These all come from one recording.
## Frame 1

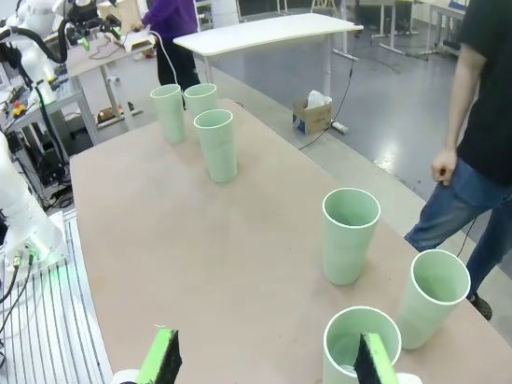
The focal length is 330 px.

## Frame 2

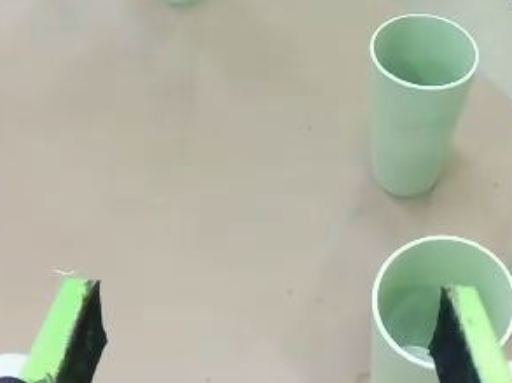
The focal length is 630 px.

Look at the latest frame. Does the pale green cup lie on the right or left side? right
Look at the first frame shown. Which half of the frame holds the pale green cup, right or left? right
